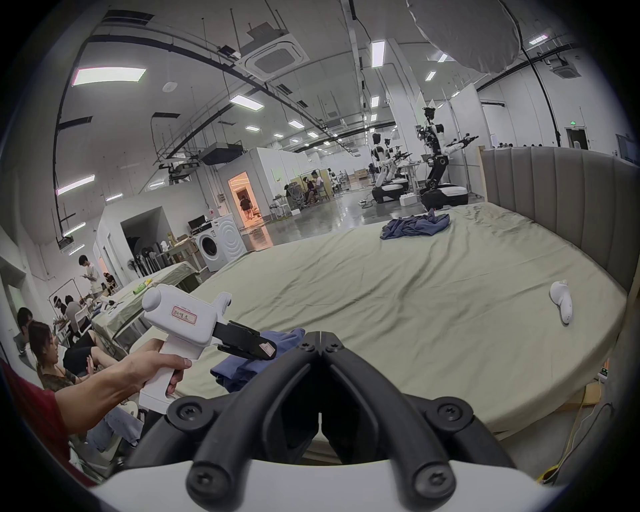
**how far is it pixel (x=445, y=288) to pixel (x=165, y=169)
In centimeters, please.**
875.7

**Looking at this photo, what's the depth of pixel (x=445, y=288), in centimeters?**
43.8

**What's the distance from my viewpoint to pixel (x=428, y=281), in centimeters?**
49.2

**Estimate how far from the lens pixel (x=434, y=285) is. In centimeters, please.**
46.4

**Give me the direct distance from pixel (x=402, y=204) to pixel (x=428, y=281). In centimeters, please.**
324.5

